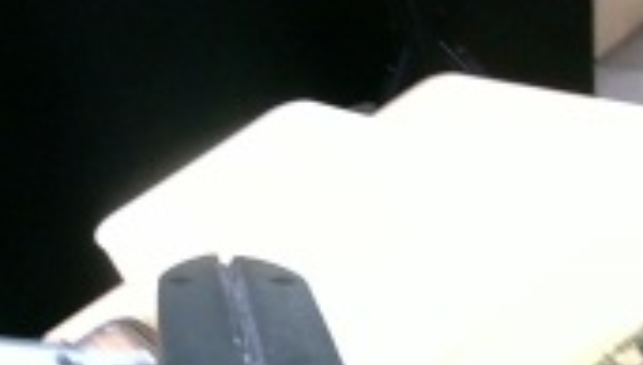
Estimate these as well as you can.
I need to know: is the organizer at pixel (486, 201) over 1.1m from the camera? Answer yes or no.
no
